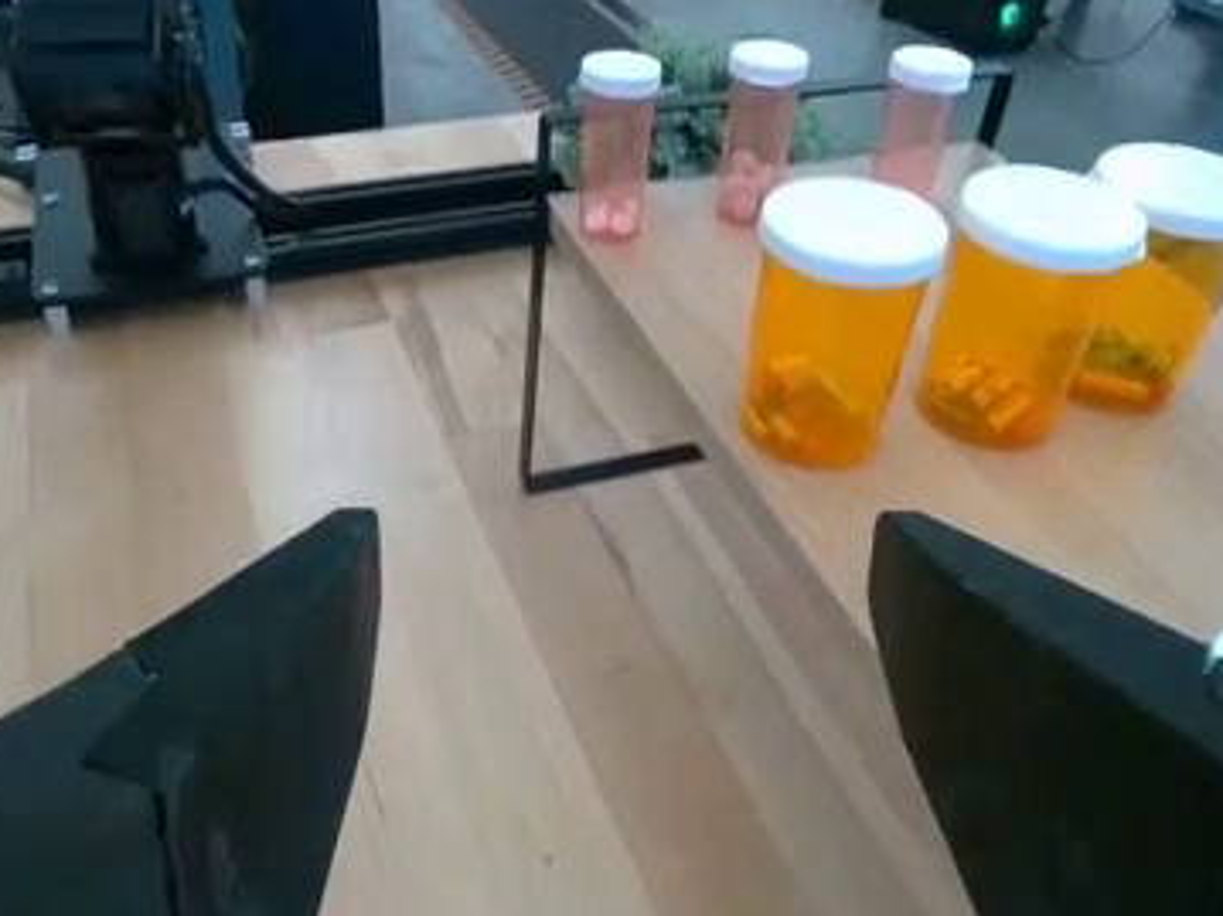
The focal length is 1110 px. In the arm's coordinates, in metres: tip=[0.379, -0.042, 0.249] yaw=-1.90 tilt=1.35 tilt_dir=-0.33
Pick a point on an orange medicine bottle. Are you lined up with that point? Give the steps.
Orange medicine bottle: at (849, 233)
Where the gripper would land if lowered straight down: below the image
Error right in the image ~ 0.070 m
Error up in the image ~ 0.167 m
Image right, in the arm's axes = (cos(yaw), sin(yaw)) = (cos(-1.90), sin(-1.90)) = (-0.323, -0.946)
Image up, in the arm's axes = (-sin(yaw), cos(yaw)) = (0.946, -0.323)
Move = error right * image right + error up * image up = 0.070 * (-0.323, -0.946) + 0.167 * (0.946, -0.323) = (0.135, -0.120) m
Goal = tip + move = (0.379, -0.042) + (0.135, -0.120) = (0.514, -0.162) m
Distance to move = sqrt(0.135**2 + (-0.120)**2) = 0.181 m
Lined up (within 0.02 m)? 0.181 >= 0.02, so no
